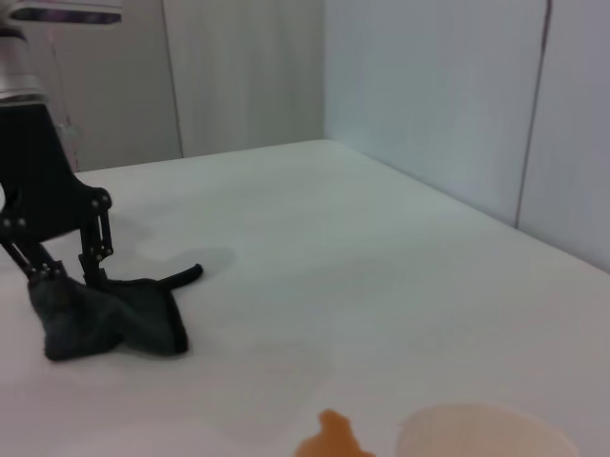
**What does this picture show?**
A black robot gripper on the left is at a dark piece of cloth on a white tabletop, with an orange object and a pale rounded object at the bottom edge and plain grey-white panels behind.

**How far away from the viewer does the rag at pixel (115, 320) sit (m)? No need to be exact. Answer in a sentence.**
It's about 0.40 m away.

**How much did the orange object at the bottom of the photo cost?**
I can't tell its price from the photo.

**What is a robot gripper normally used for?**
It is used for grasping, holding and moving objects.

